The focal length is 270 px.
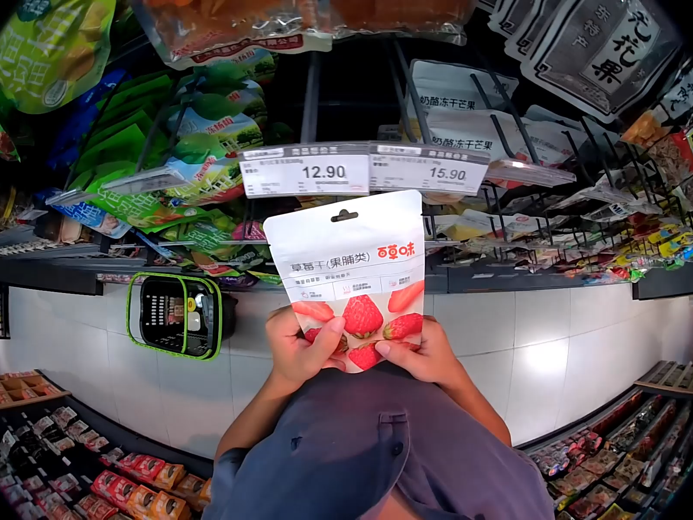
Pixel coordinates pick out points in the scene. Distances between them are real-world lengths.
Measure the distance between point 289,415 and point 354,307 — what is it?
14.5cm

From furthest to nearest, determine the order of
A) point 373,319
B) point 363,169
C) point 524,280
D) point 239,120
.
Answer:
point 524,280
point 239,120
point 373,319
point 363,169

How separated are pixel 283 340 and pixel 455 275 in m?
1.218

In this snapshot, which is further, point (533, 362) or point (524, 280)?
point (533, 362)

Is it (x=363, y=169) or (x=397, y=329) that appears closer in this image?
(x=363, y=169)

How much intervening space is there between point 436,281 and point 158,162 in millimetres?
1359

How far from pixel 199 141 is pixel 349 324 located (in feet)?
0.892

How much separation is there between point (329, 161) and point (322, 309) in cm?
14.1

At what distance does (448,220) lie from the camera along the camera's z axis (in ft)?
1.890

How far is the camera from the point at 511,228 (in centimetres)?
61.8

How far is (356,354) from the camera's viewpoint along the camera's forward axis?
286 mm

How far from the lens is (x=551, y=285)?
1.258 meters

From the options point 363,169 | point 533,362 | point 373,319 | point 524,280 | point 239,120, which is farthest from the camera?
point 533,362

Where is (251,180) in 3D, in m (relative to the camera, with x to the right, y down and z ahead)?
(-0.077, -0.064, 0.200)

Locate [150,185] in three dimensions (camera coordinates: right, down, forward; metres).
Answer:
(-0.267, -0.103, 0.281)

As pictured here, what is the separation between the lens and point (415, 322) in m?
0.284

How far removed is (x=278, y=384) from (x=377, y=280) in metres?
0.182

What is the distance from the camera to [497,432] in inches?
12.26

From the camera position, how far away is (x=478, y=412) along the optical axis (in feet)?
1.024

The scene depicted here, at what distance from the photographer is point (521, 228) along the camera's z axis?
61.8 cm

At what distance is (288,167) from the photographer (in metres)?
0.192

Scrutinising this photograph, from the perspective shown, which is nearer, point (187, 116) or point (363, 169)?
point (363, 169)

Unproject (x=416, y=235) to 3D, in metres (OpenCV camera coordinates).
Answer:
(0.061, -0.021, 0.228)
